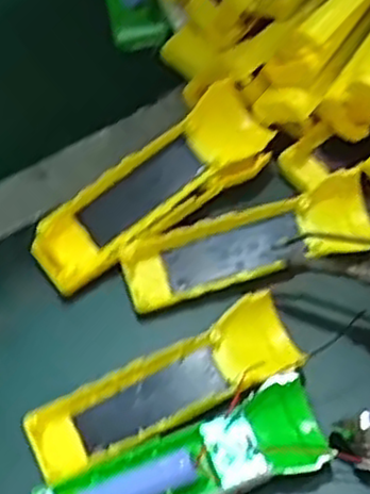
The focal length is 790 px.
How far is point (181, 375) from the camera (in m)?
0.45
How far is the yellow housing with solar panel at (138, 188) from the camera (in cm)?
52.0
